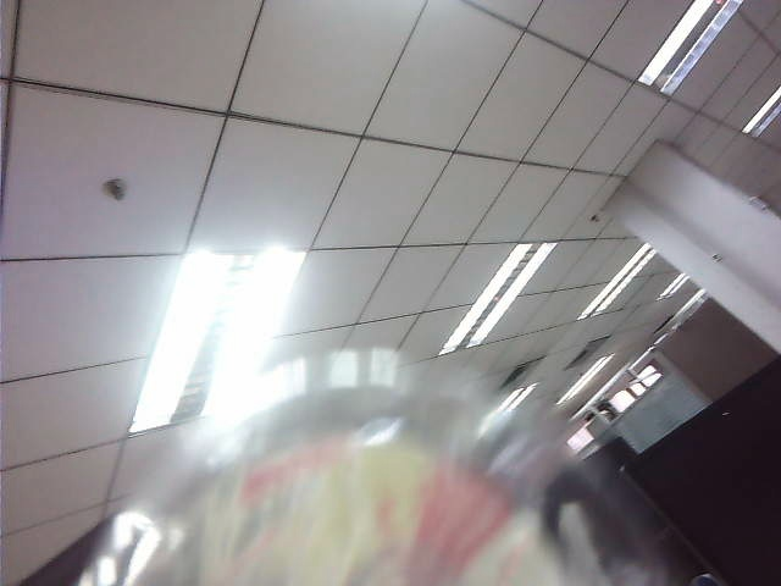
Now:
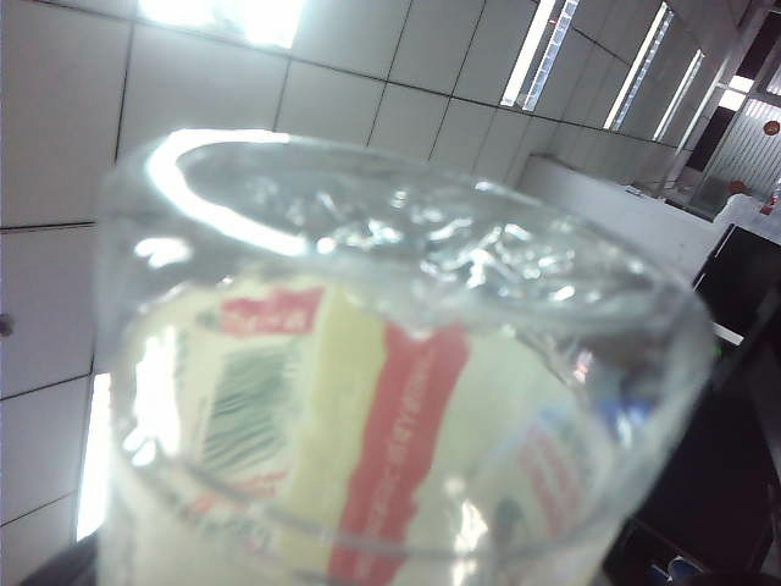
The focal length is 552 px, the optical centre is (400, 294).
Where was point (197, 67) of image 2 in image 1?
out of view
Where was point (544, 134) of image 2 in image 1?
[678, 122]
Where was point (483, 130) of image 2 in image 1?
[613, 102]
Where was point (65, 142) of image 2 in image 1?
[205, 27]
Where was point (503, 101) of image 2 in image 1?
[643, 76]
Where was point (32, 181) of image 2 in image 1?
[168, 59]
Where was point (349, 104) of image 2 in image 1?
[481, 45]
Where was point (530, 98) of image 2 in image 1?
[673, 79]
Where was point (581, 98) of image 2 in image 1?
[729, 91]
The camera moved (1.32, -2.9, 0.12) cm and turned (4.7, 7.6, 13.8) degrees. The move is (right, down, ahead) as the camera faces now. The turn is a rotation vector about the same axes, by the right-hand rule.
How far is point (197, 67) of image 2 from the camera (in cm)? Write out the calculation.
Match in image 1: out of view, so can't triangulate
Estimated depth ~ 153.5 cm
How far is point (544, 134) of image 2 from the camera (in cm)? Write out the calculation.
Match in image 1: (678, 122)
Lens distortion: small
Without the rotation = (678, 122) rotated by (-4.7, -7.6, -13.8) degrees = (547, 129)
Parallax in y = 129 - 134 = -5 px, too small to triangulate
Estimated depth ~ 358.1 cm
